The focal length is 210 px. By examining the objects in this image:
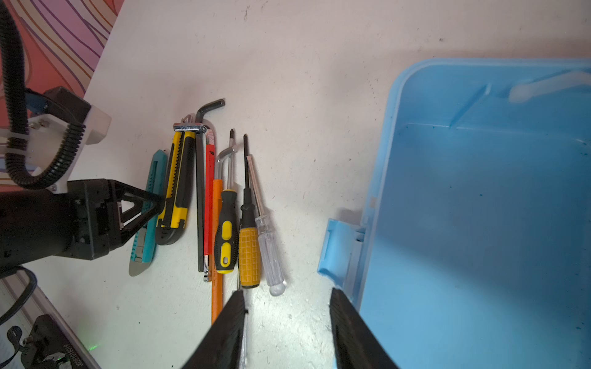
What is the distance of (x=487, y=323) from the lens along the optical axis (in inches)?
6.09

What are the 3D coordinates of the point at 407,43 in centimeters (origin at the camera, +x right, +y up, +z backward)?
(12.6, 13.4, -21.0)

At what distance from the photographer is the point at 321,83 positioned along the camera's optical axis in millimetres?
235

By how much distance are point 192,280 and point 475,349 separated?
0.892ft

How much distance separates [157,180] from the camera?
0.927ft

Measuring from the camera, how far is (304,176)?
22.4 centimetres

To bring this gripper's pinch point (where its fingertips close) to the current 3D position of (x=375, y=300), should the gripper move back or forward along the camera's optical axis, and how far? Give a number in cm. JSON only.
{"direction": "forward", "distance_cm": 8.6}

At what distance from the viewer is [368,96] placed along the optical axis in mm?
215

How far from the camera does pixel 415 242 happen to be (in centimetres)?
17.8

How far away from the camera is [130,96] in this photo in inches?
13.82

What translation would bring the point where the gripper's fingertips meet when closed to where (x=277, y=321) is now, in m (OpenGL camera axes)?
(-0.005, -0.080, -0.114)

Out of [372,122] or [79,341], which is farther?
[79,341]

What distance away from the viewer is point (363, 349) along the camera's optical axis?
2.36 inches

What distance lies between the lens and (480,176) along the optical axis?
17.0 centimetres

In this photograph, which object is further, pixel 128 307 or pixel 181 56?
pixel 181 56

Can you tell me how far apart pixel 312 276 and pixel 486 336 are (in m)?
0.135

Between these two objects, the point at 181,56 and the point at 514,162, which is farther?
the point at 181,56

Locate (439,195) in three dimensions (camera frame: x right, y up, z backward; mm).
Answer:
(134, -10, -177)

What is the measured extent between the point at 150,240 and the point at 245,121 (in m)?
0.190

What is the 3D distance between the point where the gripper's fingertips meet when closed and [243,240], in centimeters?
12.7

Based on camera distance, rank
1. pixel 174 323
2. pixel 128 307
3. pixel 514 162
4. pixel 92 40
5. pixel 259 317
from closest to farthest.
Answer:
pixel 514 162, pixel 259 317, pixel 174 323, pixel 128 307, pixel 92 40

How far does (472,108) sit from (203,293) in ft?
1.004

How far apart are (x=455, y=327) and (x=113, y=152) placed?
0.478 m

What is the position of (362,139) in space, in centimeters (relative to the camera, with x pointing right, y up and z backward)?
(7.9, 4.2, -21.0)

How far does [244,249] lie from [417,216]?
0.537ft

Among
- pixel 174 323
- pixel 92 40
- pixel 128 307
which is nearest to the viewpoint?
pixel 174 323

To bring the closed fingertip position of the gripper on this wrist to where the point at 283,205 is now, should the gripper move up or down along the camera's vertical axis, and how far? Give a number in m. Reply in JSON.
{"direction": "up", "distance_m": 0.028}
